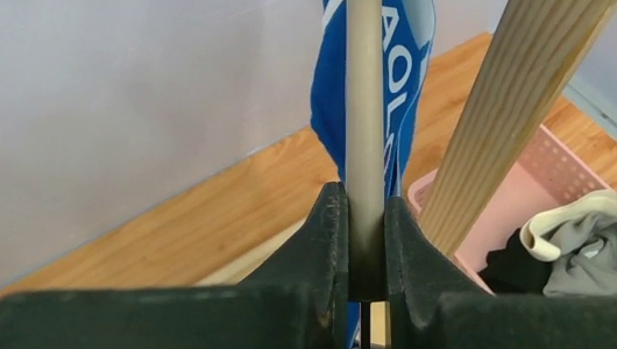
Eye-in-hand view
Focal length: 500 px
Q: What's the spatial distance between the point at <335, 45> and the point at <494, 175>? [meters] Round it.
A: Estimated: 0.22 meters.
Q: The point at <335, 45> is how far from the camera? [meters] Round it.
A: 0.15 meters from the camera.
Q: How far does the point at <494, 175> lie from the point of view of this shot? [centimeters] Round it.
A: Depth: 33 centimeters.
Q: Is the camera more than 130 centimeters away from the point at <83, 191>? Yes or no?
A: No
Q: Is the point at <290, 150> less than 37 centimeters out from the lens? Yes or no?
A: No
